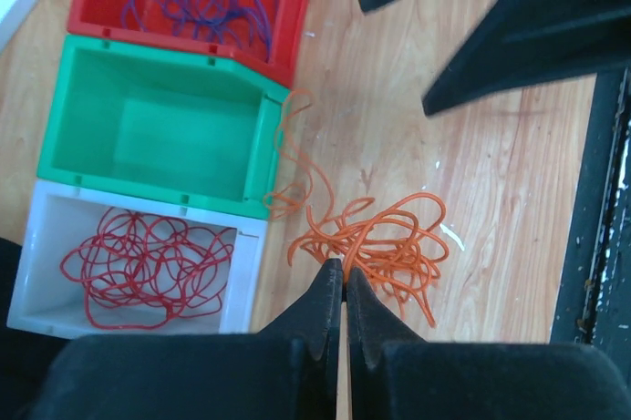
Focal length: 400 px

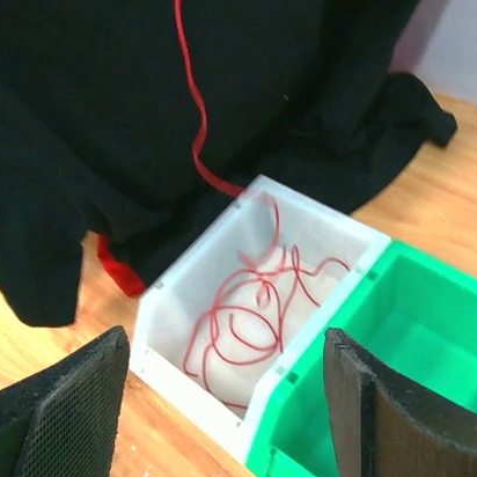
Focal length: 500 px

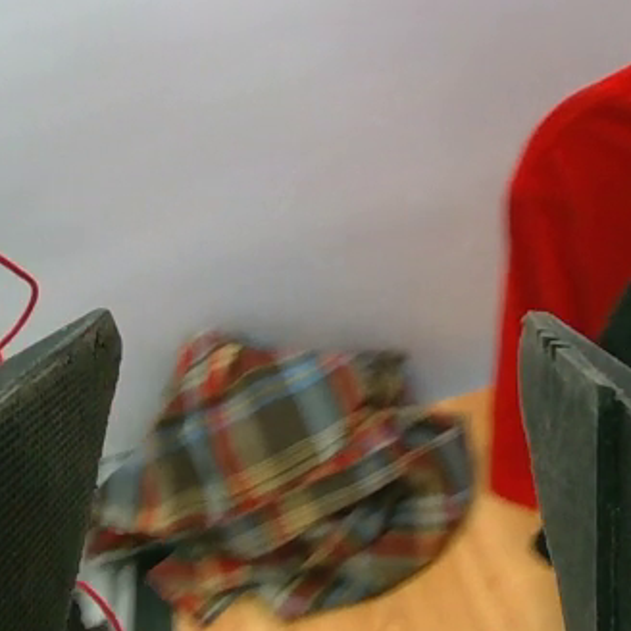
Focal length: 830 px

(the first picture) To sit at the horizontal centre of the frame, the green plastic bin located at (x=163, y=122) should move right.
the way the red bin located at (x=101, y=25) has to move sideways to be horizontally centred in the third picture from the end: right.
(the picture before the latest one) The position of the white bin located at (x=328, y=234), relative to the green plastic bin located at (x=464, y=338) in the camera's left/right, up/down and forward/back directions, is 9.7cm to the left, 7.8cm up and 1.8cm forward.
